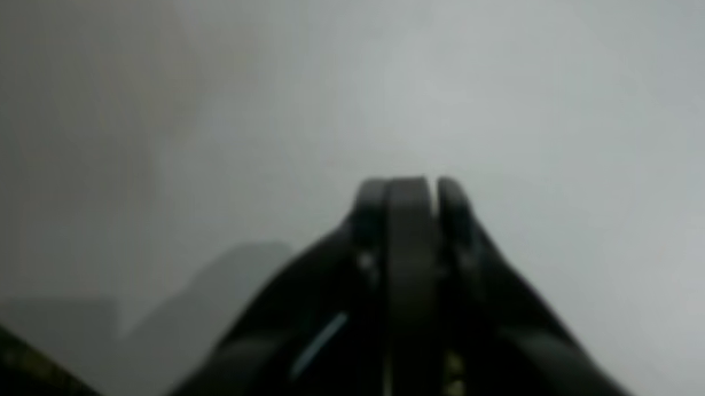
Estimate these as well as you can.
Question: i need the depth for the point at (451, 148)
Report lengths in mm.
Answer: Roughly 192 mm.

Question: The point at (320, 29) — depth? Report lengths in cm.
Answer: Roughly 20.8 cm.

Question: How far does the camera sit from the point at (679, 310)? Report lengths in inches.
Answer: Roughly 6.7 in.

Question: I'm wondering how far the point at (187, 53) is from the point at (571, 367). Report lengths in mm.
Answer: Roughly 178 mm.

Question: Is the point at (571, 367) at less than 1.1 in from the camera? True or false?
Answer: False.

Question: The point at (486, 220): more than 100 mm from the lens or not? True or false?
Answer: True.

